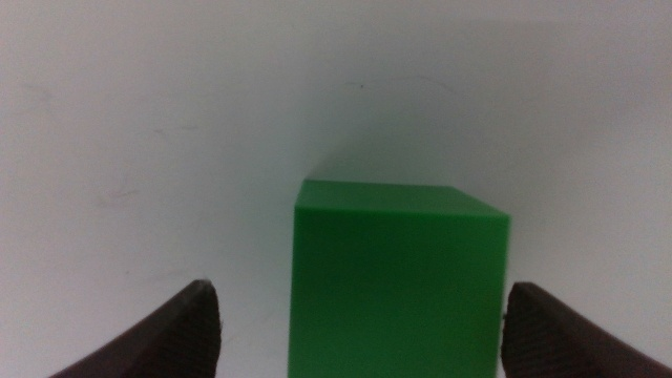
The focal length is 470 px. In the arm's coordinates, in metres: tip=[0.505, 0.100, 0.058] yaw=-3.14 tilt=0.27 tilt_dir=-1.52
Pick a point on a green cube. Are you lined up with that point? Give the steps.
Green cube: pixel (399, 278)
Spot straight below the gripper: (362, 314)
Offset right in the picture ~ 0.008 m
Offset up in the picture ~ 0.010 m
Picture right, in the arm's axes = (cos(yaw), sin(yaw)) = (cos(-3.14), sin(-3.14)) = (-1.000, -0.002)
Picture up, in the arm's axes = (-sin(yaw), cos(yaw)) = (0.002, -1.000)
Move = offset right * picture right + offset up * picture up = 0.008 * (-1.000, -0.002) + 0.010 * (0.002, -1.000) = (-0.008, -0.010) m
New position = tip + move = (0.505, 0.100) + (-0.008, -0.010) = (0.497, 0.090) m
Length of the move = sqrt((-0.008)**2 + (-0.010)**2) = 0.013 m
Lined up (within 0.02 m)? 0.013 < 0.02, so yes
